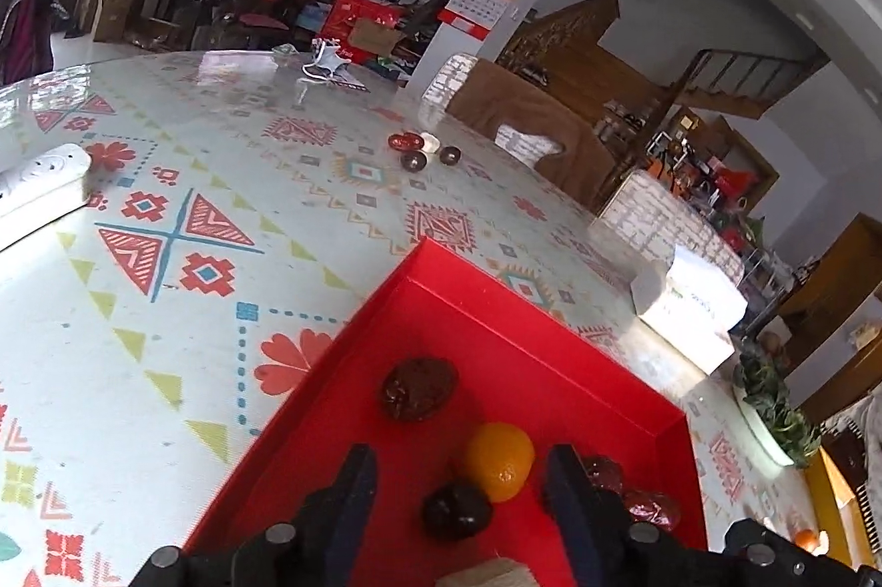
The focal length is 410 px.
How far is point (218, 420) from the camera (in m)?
0.143
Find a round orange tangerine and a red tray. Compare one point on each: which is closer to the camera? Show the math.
Round orange tangerine: at (499, 454), depth ≈ 16.9 cm
Red tray: at (529, 373), depth ≈ 26.5 cm
Compare the depths: 16.9 < 26.5
Closer to the camera: round orange tangerine
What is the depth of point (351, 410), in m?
0.177
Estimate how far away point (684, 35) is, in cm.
327.2
